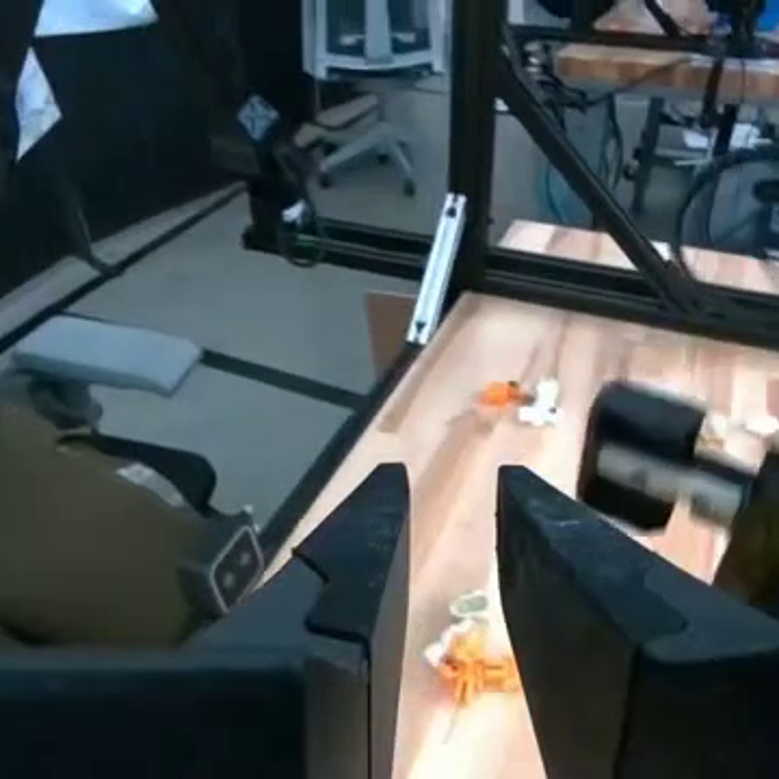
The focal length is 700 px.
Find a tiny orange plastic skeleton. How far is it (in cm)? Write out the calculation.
Pixel: (477, 674)
Opposite edges: (461, 635), (489, 691)
Apparent size = sqrt((489 - 461)^2 + (691 - 635)^2) = 63 px
Actual size: about 3.5 cm
Distance from the camera = focal length * actual size / apparent size = 700 * 3.5 / 63 = 38.9 cm
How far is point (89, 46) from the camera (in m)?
2.27
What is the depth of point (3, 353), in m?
1.93
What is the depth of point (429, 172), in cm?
307.8
